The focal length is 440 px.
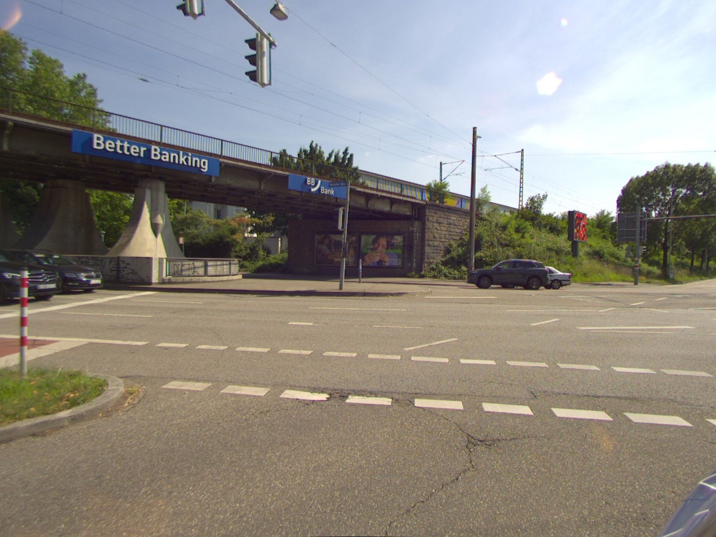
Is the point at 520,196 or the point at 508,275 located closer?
the point at 508,275

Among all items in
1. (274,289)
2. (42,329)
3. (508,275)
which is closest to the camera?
(42,329)

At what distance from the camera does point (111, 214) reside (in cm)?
5742

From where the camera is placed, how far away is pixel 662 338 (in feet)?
27.9

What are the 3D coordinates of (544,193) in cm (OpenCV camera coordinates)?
(2165, -835, 5150)

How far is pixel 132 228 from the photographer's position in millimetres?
20416

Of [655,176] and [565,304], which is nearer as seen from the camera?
[565,304]

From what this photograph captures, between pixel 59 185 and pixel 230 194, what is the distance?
946 cm

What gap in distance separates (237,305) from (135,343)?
5860 millimetres

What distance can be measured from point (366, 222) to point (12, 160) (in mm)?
24013

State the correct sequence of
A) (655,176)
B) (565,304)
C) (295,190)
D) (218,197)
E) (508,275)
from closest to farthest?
(565,304)
(508,275)
(295,190)
(218,197)
(655,176)

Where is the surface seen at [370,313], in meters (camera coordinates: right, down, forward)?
(0.34, 1.14, 11.86)

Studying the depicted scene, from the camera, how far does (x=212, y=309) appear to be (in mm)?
11863

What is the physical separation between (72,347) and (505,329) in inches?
317

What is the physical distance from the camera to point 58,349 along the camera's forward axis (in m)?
6.72

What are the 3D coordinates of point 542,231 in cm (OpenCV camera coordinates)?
(2004, -385, 4820)

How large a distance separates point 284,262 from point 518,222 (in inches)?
885

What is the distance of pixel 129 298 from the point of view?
47.4ft

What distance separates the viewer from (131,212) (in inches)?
819

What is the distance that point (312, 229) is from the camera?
38.1 m

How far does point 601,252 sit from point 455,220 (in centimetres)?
2076

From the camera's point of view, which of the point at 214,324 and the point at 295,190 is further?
the point at 295,190

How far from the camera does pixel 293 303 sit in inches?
560
